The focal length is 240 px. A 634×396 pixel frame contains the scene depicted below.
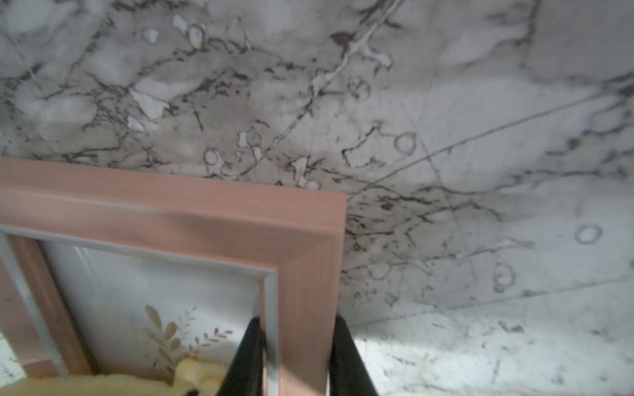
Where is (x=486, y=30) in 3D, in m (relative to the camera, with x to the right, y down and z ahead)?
(0.036, -0.033, 0.055)

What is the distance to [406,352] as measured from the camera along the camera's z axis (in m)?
0.093

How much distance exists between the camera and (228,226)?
0.066 meters

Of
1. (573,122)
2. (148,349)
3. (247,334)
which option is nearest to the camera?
(573,122)

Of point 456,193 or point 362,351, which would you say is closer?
point 456,193

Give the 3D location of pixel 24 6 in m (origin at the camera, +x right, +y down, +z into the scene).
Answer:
(-0.081, -0.050, 0.061)

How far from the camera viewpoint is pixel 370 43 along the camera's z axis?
2.27 inches

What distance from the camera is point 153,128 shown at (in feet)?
0.235

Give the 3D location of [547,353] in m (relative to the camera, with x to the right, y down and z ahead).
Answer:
(0.073, 0.046, 0.085)

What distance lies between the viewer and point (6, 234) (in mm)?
83

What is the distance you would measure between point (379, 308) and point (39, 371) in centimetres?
16.6

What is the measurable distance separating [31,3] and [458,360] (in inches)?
6.59

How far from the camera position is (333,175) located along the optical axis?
7.1 cm

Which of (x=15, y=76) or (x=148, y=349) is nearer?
(x=15, y=76)

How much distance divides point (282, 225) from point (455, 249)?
0.168ft

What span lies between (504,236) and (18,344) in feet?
0.662

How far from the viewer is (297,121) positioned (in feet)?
0.216

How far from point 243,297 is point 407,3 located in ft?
0.313

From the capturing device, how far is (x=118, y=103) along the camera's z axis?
0.070 m

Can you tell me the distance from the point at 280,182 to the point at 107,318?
0.355 feet

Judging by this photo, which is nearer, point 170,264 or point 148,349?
point 170,264

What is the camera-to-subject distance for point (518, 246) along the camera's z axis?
0.072 metres

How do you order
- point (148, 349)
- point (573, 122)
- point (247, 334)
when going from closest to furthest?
1. point (573, 122)
2. point (247, 334)
3. point (148, 349)
